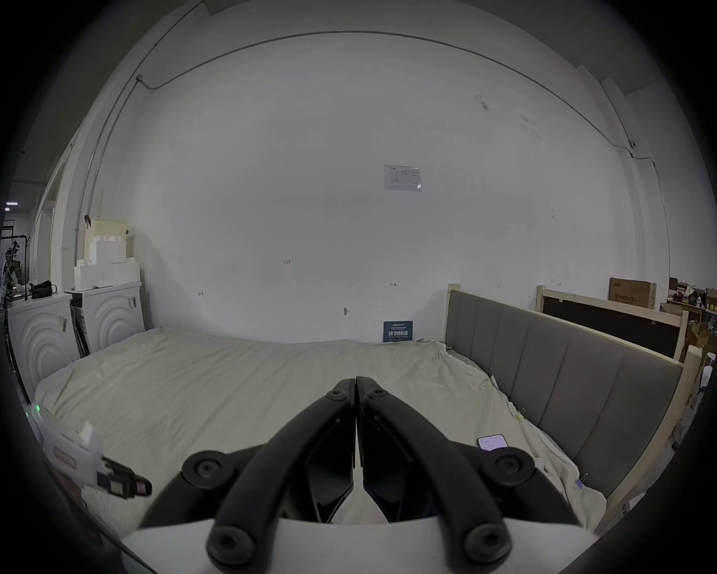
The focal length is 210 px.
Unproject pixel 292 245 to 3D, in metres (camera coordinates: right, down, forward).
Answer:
(-0.374, -0.240, 1.147)

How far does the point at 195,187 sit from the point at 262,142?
565 mm

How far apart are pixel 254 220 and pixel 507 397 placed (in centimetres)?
145.9

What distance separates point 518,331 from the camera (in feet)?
1.731

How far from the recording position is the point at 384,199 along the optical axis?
1.139 meters

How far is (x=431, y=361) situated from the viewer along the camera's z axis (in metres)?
0.854

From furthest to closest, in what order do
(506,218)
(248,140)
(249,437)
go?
(506,218) → (248,140) → (249,437)

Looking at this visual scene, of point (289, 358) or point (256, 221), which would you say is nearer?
point (289, 358)

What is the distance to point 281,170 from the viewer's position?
1.094 meters

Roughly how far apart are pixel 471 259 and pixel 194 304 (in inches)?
72.51

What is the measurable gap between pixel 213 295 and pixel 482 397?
1.489 m

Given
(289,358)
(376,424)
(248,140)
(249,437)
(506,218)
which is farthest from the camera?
(506,218)

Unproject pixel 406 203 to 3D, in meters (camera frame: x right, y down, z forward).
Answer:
(0.275, -0.489, 1.145)

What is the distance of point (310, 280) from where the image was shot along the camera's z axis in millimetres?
1172

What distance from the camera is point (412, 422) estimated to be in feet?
0.211

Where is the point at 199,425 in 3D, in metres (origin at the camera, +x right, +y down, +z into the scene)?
(-0.444, 0.383, 0.398)

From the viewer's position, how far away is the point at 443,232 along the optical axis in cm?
116.9

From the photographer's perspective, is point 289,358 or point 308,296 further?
point 308,296

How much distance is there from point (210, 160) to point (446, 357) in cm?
185.9

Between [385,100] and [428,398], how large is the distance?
5.514 feet

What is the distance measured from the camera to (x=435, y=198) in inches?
45.10

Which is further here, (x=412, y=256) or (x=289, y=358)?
(x=412, y=256)

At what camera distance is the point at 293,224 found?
1135 mm
